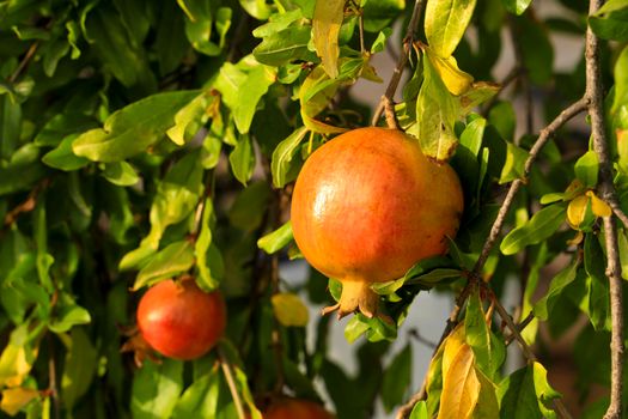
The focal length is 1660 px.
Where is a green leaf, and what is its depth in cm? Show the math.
Pixel: (132, 127)
Edge pixels: (77, 155), (197, 92)
Apparent span = √((197 - 77)² + (155 - 92)²) = 136 px
Actual span ≈ 7.8 cm
Depth = focal length · actual span / apparent span = 1660 · 7.8 / 136 = 95.2 cm
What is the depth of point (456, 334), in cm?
79.6
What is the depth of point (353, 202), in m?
0.76
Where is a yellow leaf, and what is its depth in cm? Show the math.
Pixel: (450, 73)
Edge pixels: (425, 47), (468, 90)
Apparent span = √((468 - 425)² + (90 - 47)²) = 61 px
Actual span ≈ 2.8 cm
Depth = focal length · actual span / apparent span = 1660 · 2.8 / 61 = 76.2 cm
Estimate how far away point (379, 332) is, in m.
0.83
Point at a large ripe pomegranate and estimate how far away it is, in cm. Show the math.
Pixel: (373, 211)
Edge pixels: (323, 311), (419, 146)
Apparent span = √((419 - 323)² + (311 - 146)²) = 191 px
Actual span ≈ 8.8 cm
Depth = focal length · actual span / apparent span = 1660 · 8.8 / 191 = 76.5 cm
